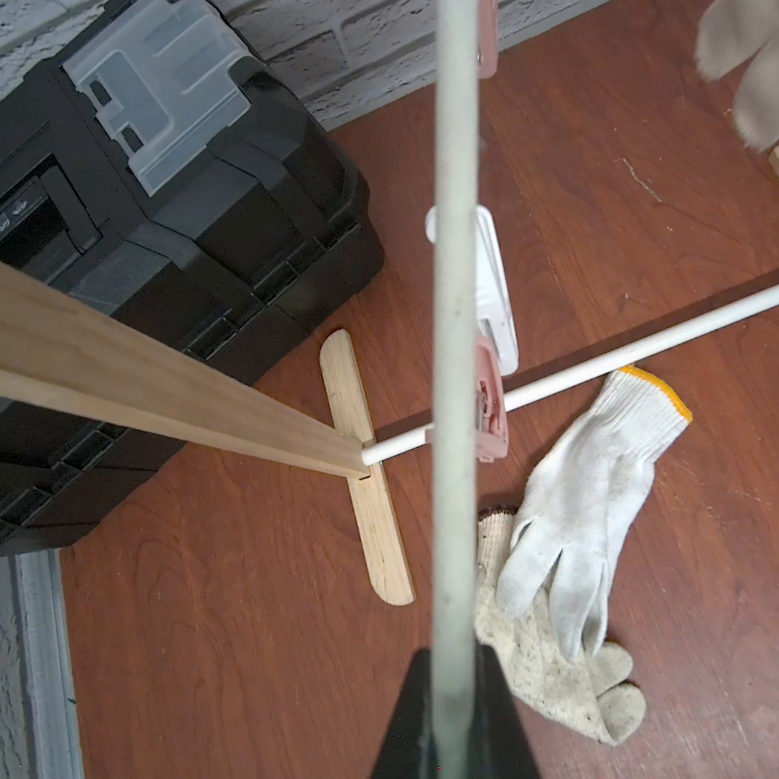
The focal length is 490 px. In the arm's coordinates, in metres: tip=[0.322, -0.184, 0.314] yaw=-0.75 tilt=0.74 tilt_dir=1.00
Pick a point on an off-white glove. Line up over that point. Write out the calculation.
Off-white glove: pixel (579, 694)
Going straight down, the gripper lands at: (517, 561)
Error right in the image ≈ 0.040 m
Error up in the image ≈ -0.084 m
Image right, in the arm's axes = (cos(yaw), sin(yaw)) = (cos(-0.75), sin(-0.75)) = (0.732, -0.682)
Image up, in the arm's axes = (-sin(yaw), cos(yaw)) = (0.682, 0.732)
Move = error right × image right + error up × image up = 0.040 × (0.732, -0.682) + (-0.084) × (0.682, 0.732) = (-0.028, -0.089) m
Goal = tip + move = (0.322, -0.184) + (-0.028, -0.089) = (0.294, -0.273) m
Length of the move = √((-0.028)² + (-0.089)²) = 0.093 m
Lined up before moving (within 0.02 m)? 0.093 ≥ 0.02, so no
